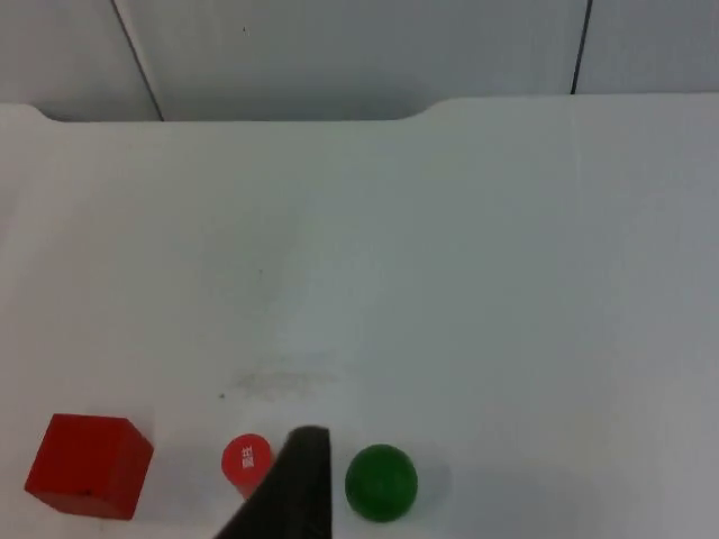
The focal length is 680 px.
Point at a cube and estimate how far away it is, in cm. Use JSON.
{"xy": [88, 464], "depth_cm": 40.4}
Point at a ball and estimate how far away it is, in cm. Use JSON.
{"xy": [382, 483], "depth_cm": 39.4}
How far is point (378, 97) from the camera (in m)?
0.644
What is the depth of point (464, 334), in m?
0.487
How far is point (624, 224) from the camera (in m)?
0.532
